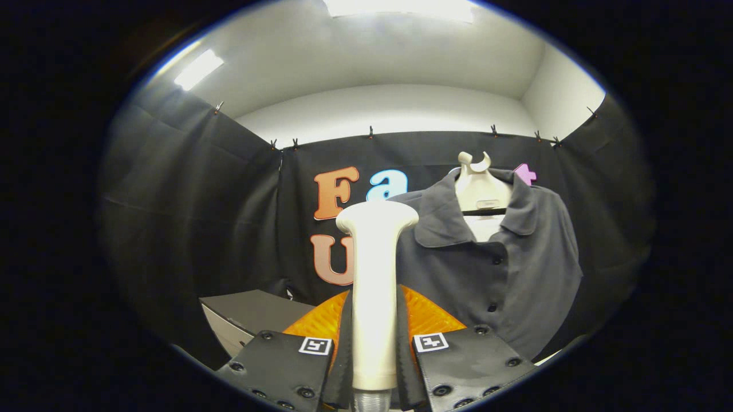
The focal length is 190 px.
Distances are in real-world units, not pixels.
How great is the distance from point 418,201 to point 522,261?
0.23 meters

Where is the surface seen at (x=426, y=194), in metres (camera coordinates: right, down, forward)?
(0.101, -0.040, 0.328)

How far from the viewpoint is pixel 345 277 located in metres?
0.94

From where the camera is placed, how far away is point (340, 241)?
990mm

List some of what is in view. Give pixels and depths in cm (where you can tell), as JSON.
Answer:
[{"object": "pale hanger", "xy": [481, 183]}, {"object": "cream garment steamer", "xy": [375, 286], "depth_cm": 11.9}, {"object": "dark grey buttoned shirt", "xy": [504, 269], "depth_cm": 22.6}]

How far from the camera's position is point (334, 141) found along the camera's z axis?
3.911 feet

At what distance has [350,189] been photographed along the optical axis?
1.06m

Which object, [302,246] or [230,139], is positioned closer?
[230,139]

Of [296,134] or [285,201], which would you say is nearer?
[285,201]

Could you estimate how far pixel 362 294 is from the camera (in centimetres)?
11.5

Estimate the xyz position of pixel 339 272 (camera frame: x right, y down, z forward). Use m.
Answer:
(-0.167, 0.365, 0.954)

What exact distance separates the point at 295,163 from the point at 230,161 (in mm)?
486

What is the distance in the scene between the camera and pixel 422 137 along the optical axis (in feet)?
3.45

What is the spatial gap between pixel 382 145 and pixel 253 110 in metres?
2.08

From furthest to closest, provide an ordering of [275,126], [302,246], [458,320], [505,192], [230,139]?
[275,126]
[302,246]
[230,139]
[505,192]
[458,320]

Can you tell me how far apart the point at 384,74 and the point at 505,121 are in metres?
1.27

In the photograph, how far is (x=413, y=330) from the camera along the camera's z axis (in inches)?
3.05

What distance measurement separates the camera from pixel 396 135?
1.10 metres
